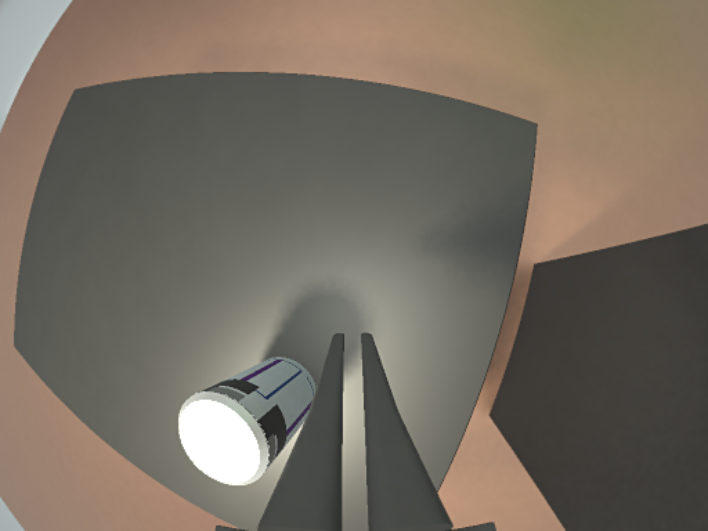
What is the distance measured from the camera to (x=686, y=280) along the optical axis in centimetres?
29.2

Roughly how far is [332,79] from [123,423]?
1.615 ft

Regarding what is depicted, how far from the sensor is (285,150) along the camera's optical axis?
0.298m

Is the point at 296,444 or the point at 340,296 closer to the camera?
the point at 296,444

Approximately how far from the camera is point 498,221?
263 mm

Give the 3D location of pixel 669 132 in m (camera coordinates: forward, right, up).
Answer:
(0.902, 1.530, 0.646)

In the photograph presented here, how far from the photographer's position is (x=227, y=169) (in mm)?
306

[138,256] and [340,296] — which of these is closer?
[340,296]

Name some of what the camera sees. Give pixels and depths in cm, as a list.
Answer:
- can [246,419]: 15.9 cm

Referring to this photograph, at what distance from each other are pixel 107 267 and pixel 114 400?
0.576ft

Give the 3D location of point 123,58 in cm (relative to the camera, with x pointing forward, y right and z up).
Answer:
(139.9, -151.3, 135.9)

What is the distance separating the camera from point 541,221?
99.1 cm

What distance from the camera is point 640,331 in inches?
15.00

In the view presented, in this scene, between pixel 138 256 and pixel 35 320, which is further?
pixel 35 320

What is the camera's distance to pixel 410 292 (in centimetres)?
27.0

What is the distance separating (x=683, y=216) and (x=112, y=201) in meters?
1.891

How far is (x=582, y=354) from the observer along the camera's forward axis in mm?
549

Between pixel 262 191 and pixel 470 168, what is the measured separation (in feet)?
0.655
